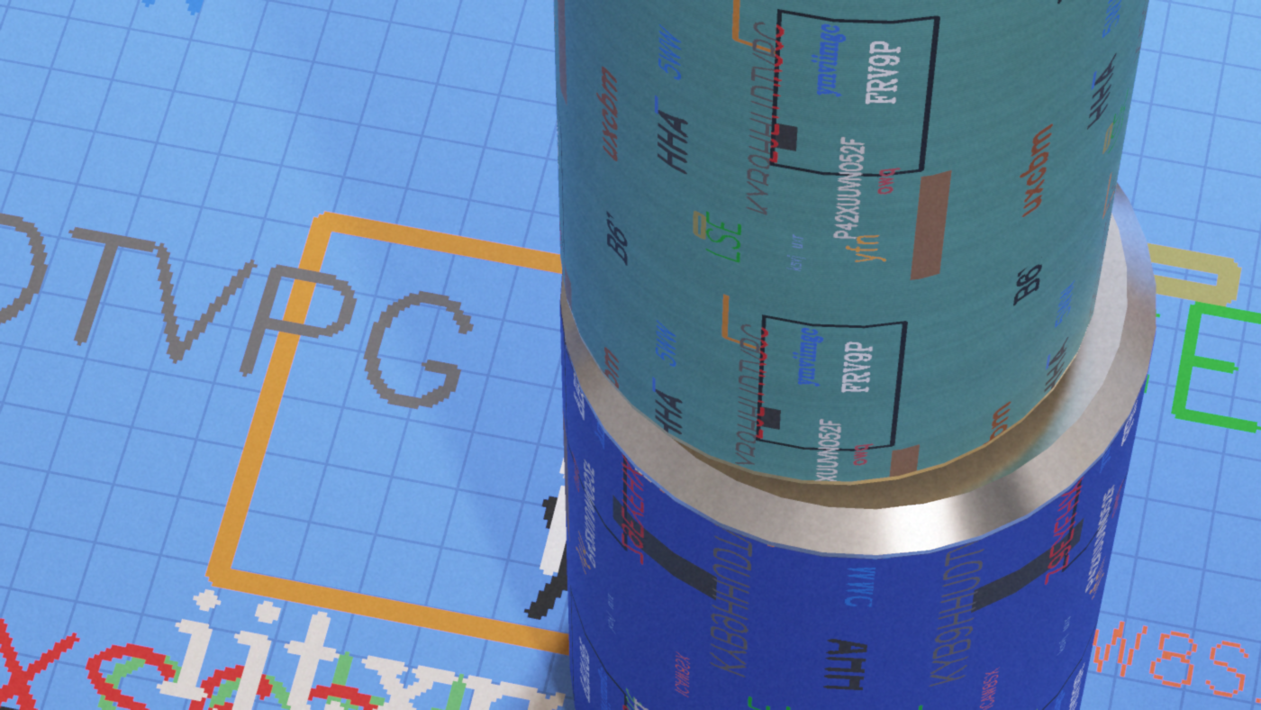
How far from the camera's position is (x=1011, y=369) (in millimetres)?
497

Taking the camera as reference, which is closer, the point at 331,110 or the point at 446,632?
the point at 446,632

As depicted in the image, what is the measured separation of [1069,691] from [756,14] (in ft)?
0.59

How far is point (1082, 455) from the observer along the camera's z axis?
0.52m

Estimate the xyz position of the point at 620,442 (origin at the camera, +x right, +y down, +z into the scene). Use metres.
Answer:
(-0.001, 0.011, 0.519)

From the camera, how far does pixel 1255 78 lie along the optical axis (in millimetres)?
675

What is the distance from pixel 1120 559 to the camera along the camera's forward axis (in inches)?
24.84

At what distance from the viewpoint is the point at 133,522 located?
63.4cm

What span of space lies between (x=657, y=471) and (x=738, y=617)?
0.03 m

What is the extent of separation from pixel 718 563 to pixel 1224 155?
17.6 centimetres

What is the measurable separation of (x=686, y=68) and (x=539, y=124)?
22.9 cm

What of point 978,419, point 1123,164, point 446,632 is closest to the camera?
point 978,419

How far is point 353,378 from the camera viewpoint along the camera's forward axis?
647mm

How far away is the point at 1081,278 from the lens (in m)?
0.50

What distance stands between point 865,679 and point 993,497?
0.128ft

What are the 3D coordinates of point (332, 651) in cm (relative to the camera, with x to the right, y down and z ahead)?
(-4.3, 4.3, 62.3)

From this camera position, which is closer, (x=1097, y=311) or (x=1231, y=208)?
(x=1097, y=311)

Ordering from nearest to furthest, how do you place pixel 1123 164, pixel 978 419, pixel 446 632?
1. pixel 978 419
2. pixel 446 632
3. pixel 1123 164

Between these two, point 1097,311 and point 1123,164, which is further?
point 1123,164

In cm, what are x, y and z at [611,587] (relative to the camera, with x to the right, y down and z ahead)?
(-0.3, 3.0, 55.4)

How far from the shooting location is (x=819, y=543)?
0.51 metres

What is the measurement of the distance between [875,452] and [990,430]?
0.050 feet

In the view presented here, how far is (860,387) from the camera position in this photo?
1.598 ft
